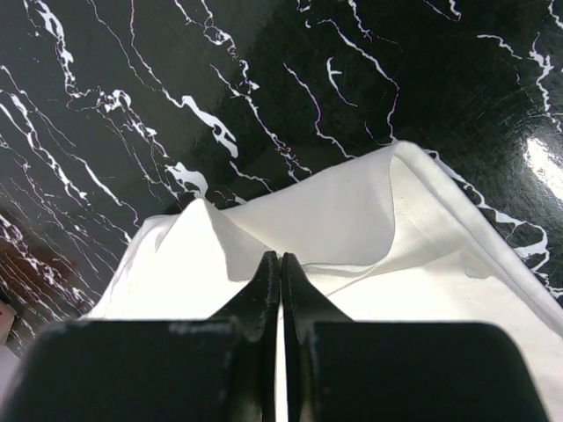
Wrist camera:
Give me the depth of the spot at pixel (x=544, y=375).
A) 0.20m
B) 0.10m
A

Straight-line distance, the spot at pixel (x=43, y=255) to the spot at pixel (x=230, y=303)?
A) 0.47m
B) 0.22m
A

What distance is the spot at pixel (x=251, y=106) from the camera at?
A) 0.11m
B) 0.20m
B

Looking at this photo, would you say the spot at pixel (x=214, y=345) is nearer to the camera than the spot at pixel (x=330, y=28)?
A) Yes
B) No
A

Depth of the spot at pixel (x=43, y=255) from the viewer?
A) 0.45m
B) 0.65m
A

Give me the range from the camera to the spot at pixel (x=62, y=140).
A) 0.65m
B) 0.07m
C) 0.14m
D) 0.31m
D

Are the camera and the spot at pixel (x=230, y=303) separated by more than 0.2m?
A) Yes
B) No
B

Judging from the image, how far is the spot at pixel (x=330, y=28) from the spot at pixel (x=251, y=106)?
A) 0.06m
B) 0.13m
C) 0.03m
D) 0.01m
A

